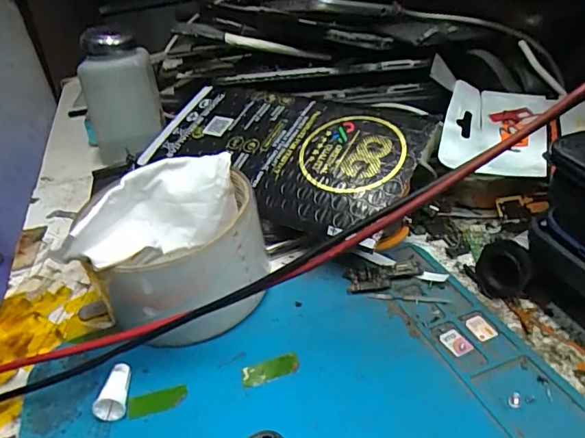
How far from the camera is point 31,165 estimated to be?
130.3cm

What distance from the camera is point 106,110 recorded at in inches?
15.19

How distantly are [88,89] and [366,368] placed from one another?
12.67 inches

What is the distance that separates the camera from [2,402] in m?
0.191

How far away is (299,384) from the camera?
0.189 metres

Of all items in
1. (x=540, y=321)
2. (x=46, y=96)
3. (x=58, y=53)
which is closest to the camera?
(x=540, y=321)

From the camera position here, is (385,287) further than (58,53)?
No

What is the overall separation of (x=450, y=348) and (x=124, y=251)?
0.461ft

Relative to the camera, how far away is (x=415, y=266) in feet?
0.778

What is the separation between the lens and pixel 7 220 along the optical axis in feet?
4.462

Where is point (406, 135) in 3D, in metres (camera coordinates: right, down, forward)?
(0.061, -0.044, 0.249)

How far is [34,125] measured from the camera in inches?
49.89

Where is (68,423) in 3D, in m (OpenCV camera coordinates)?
(-0.088, 0.080, 0.183)

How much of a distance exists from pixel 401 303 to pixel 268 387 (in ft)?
0.243

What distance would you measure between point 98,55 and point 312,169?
224 millimetres

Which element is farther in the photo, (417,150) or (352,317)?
(417,150)

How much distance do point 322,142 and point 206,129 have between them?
8.6 centimetres

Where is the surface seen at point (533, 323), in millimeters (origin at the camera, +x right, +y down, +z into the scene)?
(105, 46, 204)

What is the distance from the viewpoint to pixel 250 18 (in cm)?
35.7

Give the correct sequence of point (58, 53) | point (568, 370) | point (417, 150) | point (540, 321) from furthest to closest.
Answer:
point (58, 53) → point (417, 150) → point (540, 321) → point (568, 370)

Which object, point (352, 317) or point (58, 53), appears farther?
point (58, 53)

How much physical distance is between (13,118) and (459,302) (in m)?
1.369

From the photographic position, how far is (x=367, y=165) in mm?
241
